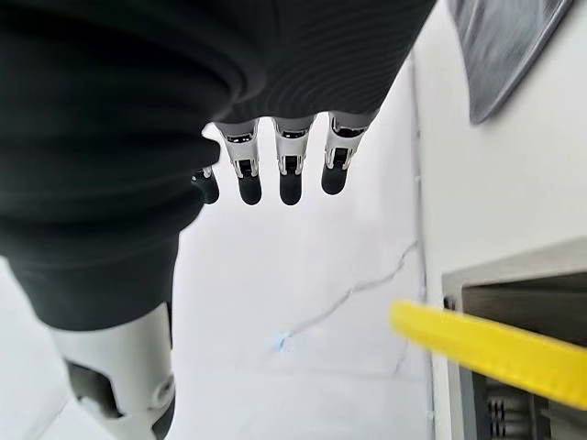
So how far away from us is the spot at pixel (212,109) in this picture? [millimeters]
62 mm
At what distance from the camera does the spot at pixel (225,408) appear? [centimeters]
55.1 cm
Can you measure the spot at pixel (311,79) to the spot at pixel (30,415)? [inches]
34.3 in
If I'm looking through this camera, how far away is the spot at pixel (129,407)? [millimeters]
70 mm
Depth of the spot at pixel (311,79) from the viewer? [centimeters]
7.7 cm
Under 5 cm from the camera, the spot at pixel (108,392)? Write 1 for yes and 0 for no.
0
